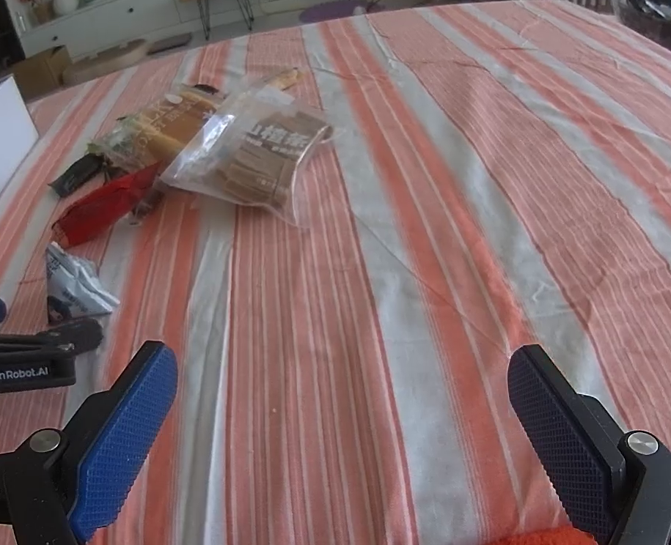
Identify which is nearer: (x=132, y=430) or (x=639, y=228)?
(x=132, y=430)

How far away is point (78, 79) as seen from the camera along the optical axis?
2298mm

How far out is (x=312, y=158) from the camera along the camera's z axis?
1.193 feet

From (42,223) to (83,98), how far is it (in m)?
0.34

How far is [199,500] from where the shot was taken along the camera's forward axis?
0.609 ft

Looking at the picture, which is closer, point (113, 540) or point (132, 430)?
point (132, 430)

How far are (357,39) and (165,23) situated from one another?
8.290 feet

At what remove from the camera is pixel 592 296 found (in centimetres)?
22.9

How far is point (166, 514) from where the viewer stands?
0.18m

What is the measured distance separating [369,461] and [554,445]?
0.393ft

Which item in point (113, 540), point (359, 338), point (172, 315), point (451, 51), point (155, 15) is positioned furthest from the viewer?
point (155, 15)

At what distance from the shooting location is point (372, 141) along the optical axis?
14.57 inches

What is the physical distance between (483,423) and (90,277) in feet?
0.81

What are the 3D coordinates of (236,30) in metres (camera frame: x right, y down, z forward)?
(-0.600, -1.431, 2.377)

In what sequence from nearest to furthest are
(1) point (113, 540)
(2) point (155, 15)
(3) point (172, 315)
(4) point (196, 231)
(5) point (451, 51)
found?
(1) point (113, 540) < (3) point (172, 315) < (4) point (196, 231) < (5) point (451, 51) < (2) point (155, 15)

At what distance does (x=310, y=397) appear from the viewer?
219 mm

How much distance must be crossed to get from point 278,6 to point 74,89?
7.590ft

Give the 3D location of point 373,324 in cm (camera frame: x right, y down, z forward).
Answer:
(2.0, 2.8, 24.4)

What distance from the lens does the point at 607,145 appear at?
0.33 metres

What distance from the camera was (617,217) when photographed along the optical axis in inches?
10.56

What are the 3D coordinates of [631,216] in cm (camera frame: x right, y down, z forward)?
(20.8, -3.4, 26.7)

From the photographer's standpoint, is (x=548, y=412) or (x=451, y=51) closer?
(x=548, y=412)

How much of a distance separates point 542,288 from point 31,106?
80.5cm
